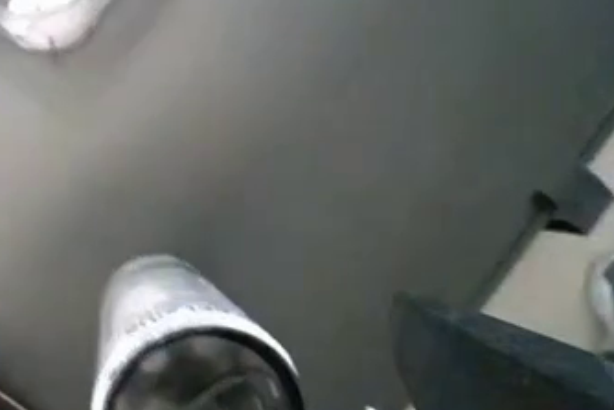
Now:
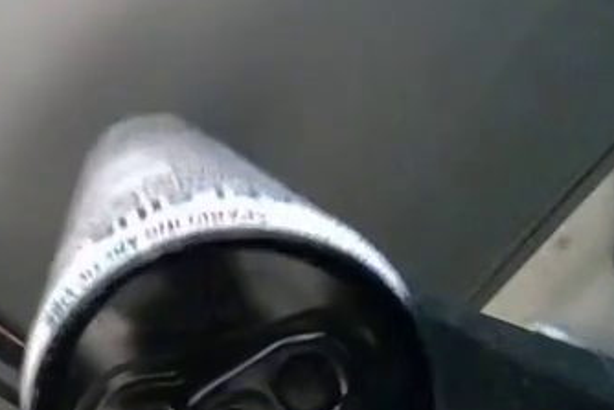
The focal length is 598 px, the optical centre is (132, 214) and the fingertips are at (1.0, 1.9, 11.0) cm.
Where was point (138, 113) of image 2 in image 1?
[143, 254]
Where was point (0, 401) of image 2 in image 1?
out of view
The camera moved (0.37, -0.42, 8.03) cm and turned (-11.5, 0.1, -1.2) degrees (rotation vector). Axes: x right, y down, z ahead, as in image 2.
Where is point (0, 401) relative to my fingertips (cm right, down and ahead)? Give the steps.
Same point in image 1: out of view, so can't triangulate
Estimated depth ≈ 23.7 cm
Right of the camera = (x − centre x) × depth ÷ focal length = (0 − 132) × 23.7 ÷ 598 = -5.2 cm
Down from the camera = (y − centre y) × depth ÷ focal length = (401 − 214) × 23.7 ÷ 598 = 7.4 cm
Offset = (right, down, depth) − fingertips = (-5.2, 7.4, 23.7) − (1.0, 1.9, 11.0) = (-6.2, 5.5, 12.7) cm
Would closing now pinch that exact spot? no
